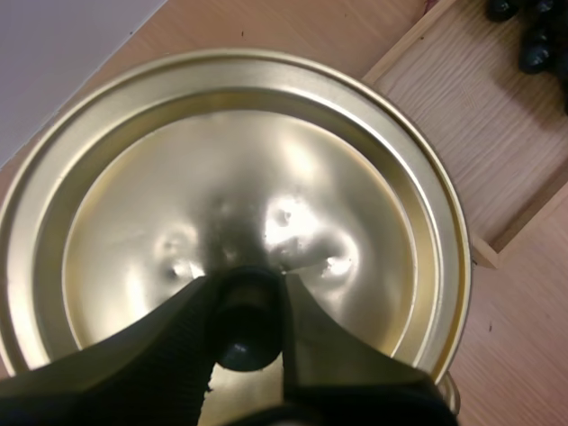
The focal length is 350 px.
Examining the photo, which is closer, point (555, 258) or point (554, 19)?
point (554, 19)

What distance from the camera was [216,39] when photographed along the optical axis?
259mm

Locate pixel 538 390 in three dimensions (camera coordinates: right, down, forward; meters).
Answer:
(0.193, 0.134, 0.259)

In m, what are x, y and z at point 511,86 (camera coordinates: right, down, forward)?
(0.170, -0.095, 0.255)

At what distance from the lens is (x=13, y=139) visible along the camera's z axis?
0.814ft

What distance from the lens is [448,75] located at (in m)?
0.254

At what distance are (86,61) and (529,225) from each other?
33.2 cm

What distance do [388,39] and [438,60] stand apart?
4.1cm

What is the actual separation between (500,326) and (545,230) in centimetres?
8.1

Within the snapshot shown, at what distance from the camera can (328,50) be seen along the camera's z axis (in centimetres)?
26.1

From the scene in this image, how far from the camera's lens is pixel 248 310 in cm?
11.6

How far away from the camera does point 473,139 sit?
0.254 m

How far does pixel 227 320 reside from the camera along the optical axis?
116mm

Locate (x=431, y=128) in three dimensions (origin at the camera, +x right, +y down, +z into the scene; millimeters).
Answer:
(108, -62, 254)

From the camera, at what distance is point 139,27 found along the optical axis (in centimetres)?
25.8

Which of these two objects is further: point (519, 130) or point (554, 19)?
point (519, 130)

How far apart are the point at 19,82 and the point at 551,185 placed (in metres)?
0.385

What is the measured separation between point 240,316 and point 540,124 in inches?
10.54

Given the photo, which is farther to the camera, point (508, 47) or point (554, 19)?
point (508, 47)

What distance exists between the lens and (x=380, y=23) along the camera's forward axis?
262mm

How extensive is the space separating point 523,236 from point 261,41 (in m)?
0.235
